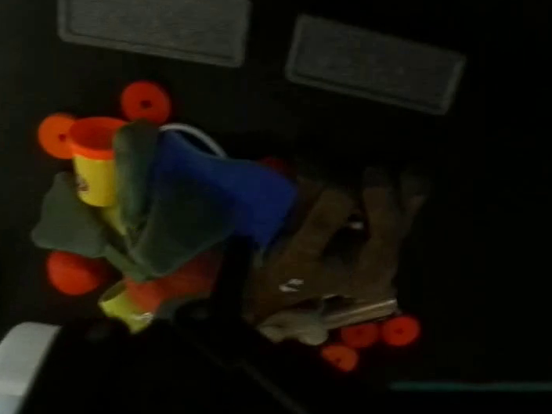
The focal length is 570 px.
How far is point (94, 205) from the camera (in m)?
0.42
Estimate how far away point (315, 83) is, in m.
0.41
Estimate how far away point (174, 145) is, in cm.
41.5
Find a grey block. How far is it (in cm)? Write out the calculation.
Pixel: (121, 13)
Opposite edges: (58, 3), (247, 33)
Apparent size = sqrt((247 - 58)^2 + (33 - 3)^2) = 191 px
True size ≈ 12.8 cm
Depth = focal length * true size / apparent size = 570 * 12.8 / 191 = 38.2 cm
